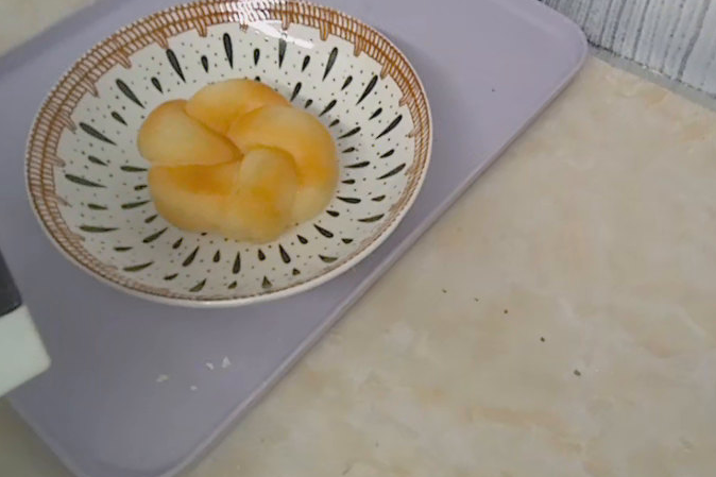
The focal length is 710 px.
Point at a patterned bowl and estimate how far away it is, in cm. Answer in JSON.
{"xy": [292, 46], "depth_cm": 42.1}
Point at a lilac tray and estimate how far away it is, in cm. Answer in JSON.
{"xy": [116, 408], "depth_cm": 31.5}
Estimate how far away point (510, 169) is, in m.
0.41
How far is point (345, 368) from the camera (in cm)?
33.5
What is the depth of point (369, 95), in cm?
40.6
